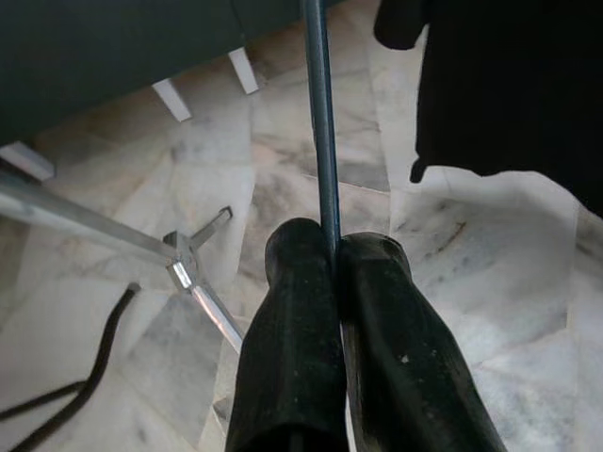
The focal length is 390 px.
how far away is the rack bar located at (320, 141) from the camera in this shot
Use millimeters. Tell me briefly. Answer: Roughly 88 millimeters.
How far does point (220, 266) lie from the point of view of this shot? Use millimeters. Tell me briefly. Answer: About 801 millimeters.
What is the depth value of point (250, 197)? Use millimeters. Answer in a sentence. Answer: The camera is 853 millimeters from point (250, 197).
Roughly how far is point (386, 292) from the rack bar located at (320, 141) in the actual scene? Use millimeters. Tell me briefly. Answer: roughly 39 millimeters
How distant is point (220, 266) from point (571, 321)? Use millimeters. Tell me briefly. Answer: Somewhere around 651 millimeters.
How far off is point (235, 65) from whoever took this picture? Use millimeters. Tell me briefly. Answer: 867 millimeters, roughly.
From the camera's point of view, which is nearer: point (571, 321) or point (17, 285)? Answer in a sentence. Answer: It looks like point (571, 321) is nearer.
